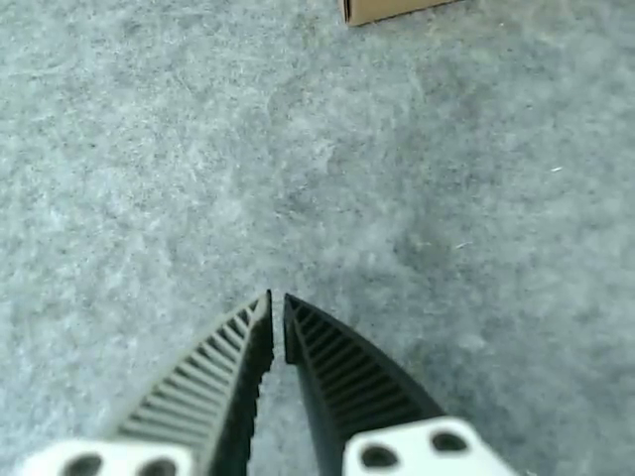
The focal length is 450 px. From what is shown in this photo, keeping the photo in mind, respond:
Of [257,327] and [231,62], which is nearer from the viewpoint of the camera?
[257,327]

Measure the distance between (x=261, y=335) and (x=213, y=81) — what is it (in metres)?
0.104

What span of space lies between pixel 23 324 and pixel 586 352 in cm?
19.7

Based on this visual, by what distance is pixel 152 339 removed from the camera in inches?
6.32

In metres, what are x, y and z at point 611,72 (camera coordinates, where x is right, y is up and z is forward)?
(0.108, 0.059, 0.163)

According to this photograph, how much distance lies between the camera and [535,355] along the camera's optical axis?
0.496 ft

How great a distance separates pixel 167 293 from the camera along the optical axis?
16.2 centimetres

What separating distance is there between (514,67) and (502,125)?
2.3cm

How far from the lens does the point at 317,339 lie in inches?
4.53

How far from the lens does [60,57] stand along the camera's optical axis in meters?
0.180

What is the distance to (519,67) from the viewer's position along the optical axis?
16.6 centimetres

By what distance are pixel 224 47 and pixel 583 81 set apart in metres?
0.133

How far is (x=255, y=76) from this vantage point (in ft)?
0.566

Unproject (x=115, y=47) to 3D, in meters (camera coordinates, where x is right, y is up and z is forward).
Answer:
(-0.077, 0.075, 0.179)

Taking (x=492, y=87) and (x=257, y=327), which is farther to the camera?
(x=492, y=87)

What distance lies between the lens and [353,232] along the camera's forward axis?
16.1 centimetres

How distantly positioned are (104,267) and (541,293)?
0.154 metres

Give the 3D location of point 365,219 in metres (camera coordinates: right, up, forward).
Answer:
(0.020, 0.006, 0.161)

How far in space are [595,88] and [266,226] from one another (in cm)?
12.8

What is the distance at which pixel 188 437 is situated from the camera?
0.082 m
